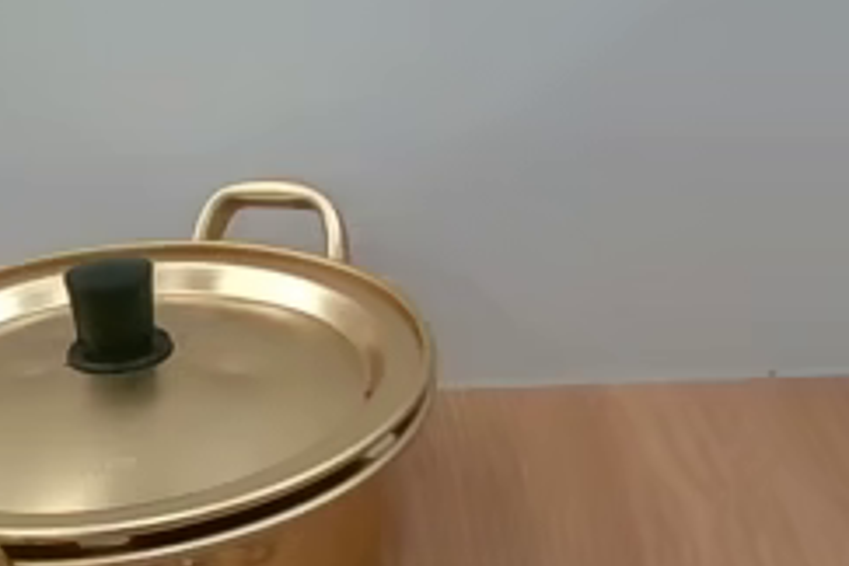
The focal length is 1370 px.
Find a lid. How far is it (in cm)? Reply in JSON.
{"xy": [110, 396], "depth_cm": 33.4}
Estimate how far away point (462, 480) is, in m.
0.443
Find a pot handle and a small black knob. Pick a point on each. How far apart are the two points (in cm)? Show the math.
Pot handle: pixel (288, 197), depth ≈ 42.7 cm
Small black knob: pixel (110, 291), depth ≈ 33.9 cm
Gap across the image ≈ 5.2 cm
Depth gap = 42.7 − 33.9 = 8.8 cm
Straight-line distance = √(gap across the image² + depth gap²) = √(5.2² + 8.8²) = 10.2 cm
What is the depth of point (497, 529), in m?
0.417
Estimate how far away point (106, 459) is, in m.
0.308
